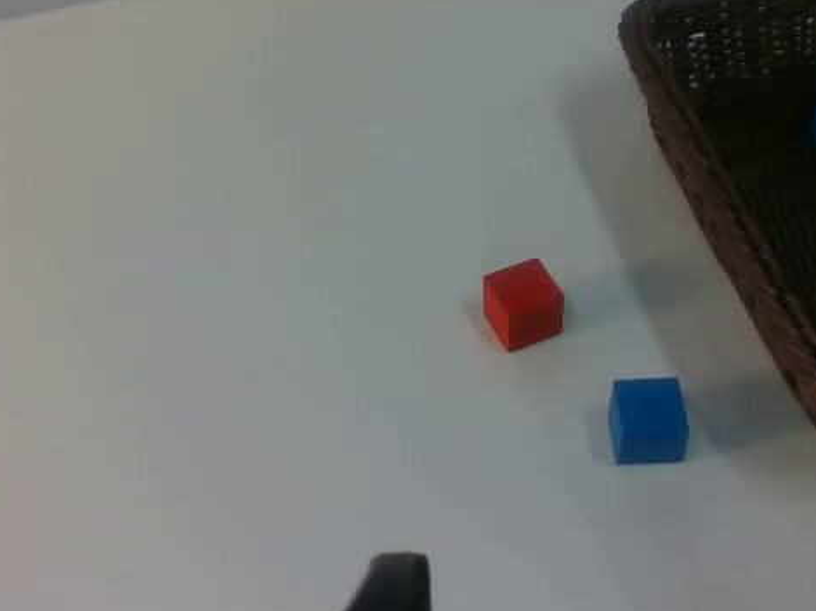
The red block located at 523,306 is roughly 0.041 m across.
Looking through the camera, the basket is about 0.470 m away.
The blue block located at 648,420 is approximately 0.034 m in width.
